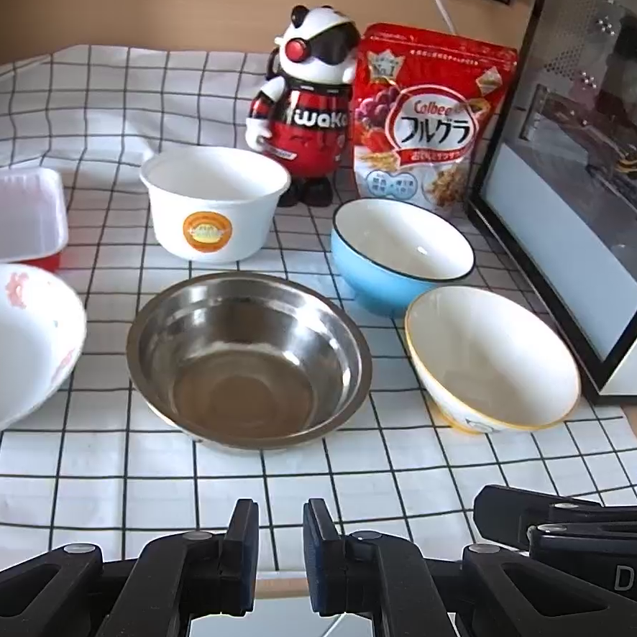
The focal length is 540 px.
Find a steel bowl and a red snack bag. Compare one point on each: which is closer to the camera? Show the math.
Steel bowl: at (244, 359), depth ≈ 43.8 cm
Red snack bag: at (428, 90), depth ≈ 53.7 cm
Depths: 43.8 < 53.7
Closer: steel bowl
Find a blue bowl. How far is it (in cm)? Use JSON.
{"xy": [392, 249], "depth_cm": 52.7}
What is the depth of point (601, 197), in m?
0.449
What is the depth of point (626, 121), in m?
0.398
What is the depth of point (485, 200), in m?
0.657
